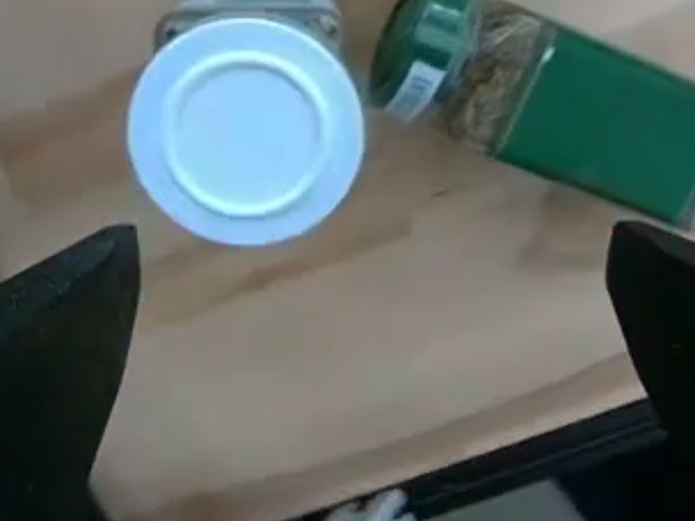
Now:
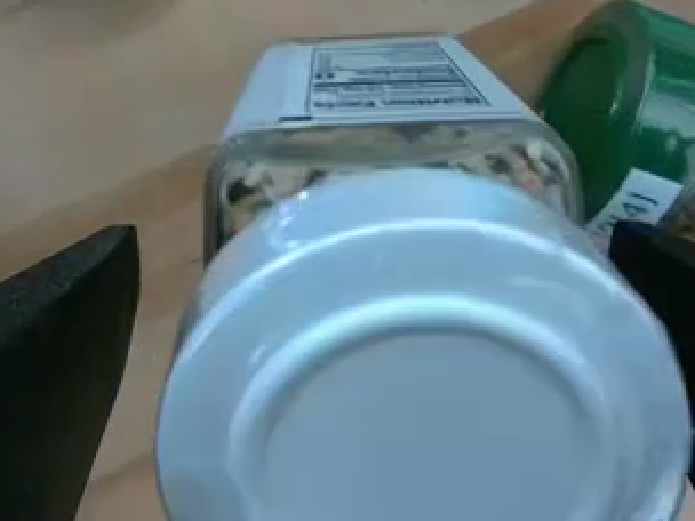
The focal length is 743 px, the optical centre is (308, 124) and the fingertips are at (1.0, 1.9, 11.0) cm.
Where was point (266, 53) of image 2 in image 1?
out of view
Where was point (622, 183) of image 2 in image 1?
[409, 71]
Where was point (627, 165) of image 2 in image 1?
[412, 59]
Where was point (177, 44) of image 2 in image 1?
out of view
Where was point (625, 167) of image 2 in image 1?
[410, 61]
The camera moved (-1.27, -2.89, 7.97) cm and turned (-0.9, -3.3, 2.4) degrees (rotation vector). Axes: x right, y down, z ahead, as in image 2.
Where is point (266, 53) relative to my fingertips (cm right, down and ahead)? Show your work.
Same point in image 1: out of view, so can't triangulate
Depth by eye ≈ 14.9 cm
Right of the camera = (x - centre x) × depth / focal length = (266 - 308) × 14.9 / 743 = -0.8 cm
Down from the camera = (y - centre y) × depth / focal length = (53 - 124) × 14.9 / 743 = -1.4 cm
From the fingertips = (right, down, depth) - fingertips = (-0.8, -1.4, 14.9) - (1.0, 1.9, 11.0) = (-1.8, -3.3, 3.9) cm
Would the fingertips close on that exact spot? no
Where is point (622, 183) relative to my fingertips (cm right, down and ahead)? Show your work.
Same point in image 1: (409, 71)
Lens distortion: small
Without the rotation = (409, 71) rotated by (0.9, 3.3, -2.4) degrees = (451, 54)
Shift in x = 451 - 622 = -171 px
Pixels from centre = 451 - 308 = 143 px
Depth = (focal length × move right - pixels from centre × move ahead) / shift = (743 × (-1.27) - 143 × 7.97) / (-171) = (-943.61 - 1139.71) / (-171) = -2083.32 / (-171) = 12.2 cm
Right of the camera = (x - centre x) × depth / focal length = (622 - 308) × 12.2 / 743 = 5.2 cm
Down from the camera = (y - centre y) × depth / focal length = (183 - 124) × 12.2 / 743 = 1.0 cm
From the fingertips = (right, down, depth) - fingertips = (5.2, 1.0, 12.2) - (1.0, 1.9, 11.0) = (4.2, -0.9, 1.2) cm
Would the fingertips close on that exact spot? no
